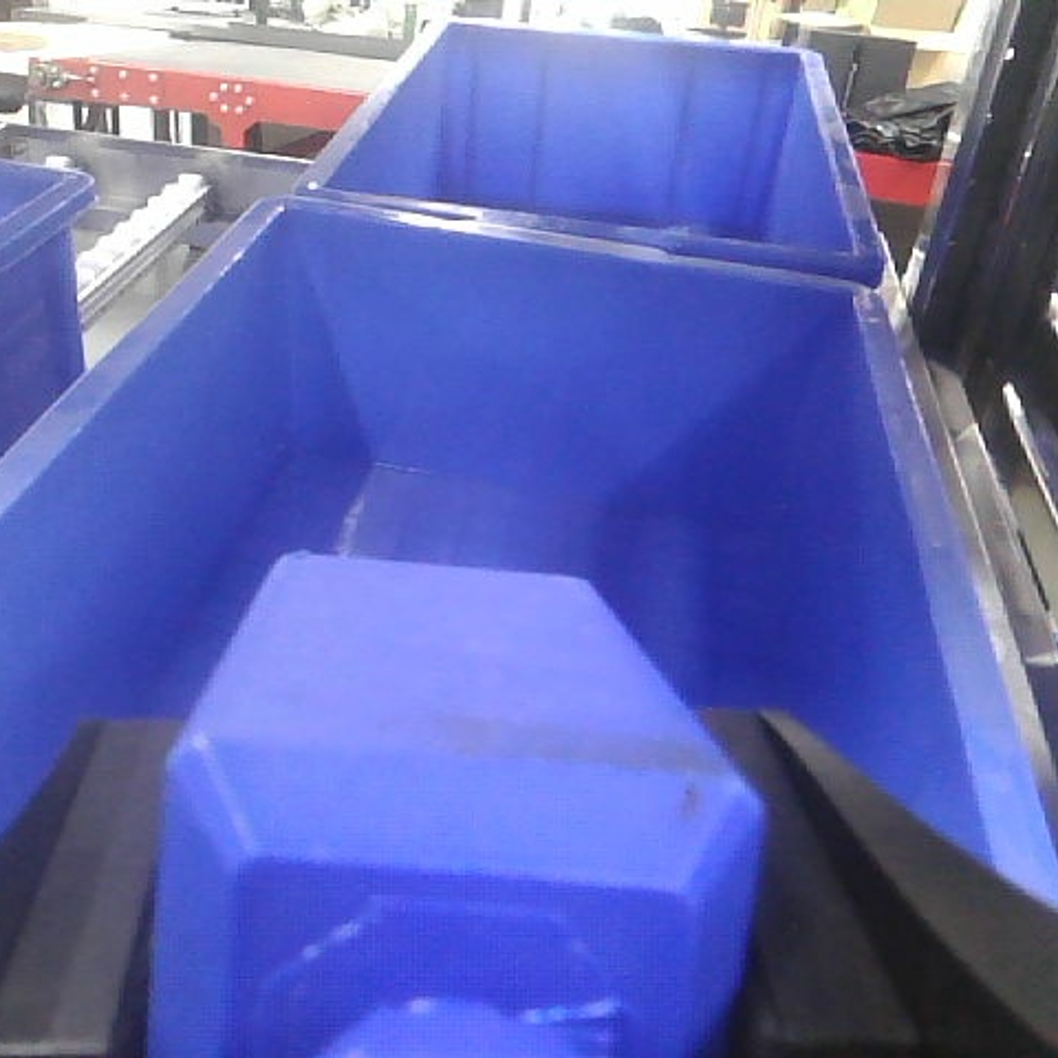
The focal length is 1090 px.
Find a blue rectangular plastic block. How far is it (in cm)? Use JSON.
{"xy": [702, 148], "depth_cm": 104.5}
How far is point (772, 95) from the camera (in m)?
1.013
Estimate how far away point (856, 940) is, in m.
0.078
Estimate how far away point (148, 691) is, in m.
0.534
